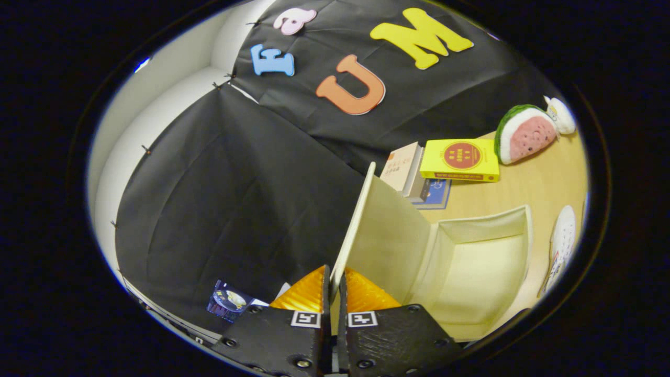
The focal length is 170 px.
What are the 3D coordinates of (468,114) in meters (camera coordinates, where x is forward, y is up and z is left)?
(0.479, 0.382, -0.552)

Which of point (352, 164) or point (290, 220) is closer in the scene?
point (290, 220)

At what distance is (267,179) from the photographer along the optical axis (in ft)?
2.677

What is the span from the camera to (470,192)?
0.422 m

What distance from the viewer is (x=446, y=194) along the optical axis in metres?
0.494

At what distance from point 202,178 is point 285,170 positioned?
47.4 centimetres

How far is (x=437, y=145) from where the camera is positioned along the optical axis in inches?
20.36

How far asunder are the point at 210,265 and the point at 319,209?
2.378ft

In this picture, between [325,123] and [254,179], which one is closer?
[254,179]

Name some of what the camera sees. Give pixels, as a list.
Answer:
- box lid (387, 235)
- storage box (473, 272)

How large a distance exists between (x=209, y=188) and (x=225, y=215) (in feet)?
0.608

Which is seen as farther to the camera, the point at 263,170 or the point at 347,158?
the point at 347,158

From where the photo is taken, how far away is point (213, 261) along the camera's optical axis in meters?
0.603

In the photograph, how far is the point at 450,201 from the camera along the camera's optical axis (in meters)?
0.470

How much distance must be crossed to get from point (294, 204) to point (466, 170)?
79.0 centimetres

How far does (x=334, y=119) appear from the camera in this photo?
33.77 inches

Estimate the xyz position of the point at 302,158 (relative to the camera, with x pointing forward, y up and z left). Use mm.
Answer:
(914, 216, 207)

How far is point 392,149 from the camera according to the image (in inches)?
33.28
